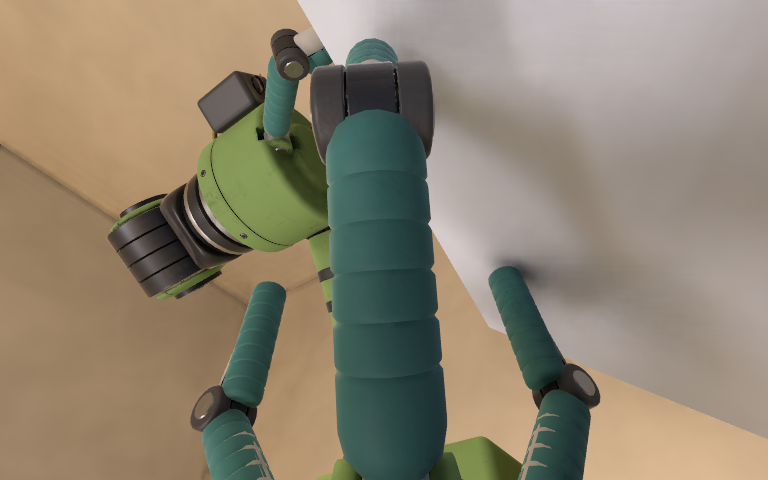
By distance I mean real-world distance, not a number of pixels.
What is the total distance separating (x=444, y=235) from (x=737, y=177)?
0.341 ft

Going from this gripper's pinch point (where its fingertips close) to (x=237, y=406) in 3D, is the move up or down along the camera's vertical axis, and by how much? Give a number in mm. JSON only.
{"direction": "down", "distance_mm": 58}

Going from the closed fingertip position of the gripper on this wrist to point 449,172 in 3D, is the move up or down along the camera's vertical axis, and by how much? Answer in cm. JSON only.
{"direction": "up", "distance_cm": 2.1}

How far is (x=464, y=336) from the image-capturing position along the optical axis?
183.2 centimetres

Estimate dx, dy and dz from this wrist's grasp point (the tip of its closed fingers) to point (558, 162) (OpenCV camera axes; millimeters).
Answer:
(47, -17, -37)

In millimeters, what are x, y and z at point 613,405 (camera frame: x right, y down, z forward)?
(850, 613, 1310)

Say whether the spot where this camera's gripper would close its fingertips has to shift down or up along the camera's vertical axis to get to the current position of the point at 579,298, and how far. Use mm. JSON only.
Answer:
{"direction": "down", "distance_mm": 27}

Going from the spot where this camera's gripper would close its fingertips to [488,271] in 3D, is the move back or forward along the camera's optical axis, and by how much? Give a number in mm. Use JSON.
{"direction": "forward", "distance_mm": 34}

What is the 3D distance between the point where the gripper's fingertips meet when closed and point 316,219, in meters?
0.084

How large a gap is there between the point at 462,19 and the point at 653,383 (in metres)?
0.168

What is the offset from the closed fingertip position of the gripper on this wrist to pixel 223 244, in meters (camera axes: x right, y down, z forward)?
(-0.103, 0.006, 0.094)

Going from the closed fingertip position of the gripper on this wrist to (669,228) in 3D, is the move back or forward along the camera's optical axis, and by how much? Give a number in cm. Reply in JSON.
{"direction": "back", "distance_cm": 4.2}

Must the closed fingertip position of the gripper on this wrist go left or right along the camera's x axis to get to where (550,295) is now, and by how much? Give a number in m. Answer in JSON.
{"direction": "right", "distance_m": 0.071}

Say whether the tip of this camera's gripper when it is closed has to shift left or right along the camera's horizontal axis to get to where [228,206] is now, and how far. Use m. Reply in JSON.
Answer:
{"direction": "left", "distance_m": 0.087}

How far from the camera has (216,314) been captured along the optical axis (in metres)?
2.837

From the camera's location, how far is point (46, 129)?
2.018 meters

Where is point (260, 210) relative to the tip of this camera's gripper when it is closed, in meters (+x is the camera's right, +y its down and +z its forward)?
(-0.068, -0.013, 0.064)

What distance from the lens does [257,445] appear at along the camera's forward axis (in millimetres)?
102

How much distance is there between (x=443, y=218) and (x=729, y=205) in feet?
0.301

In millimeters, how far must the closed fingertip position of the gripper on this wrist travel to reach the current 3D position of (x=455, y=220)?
35
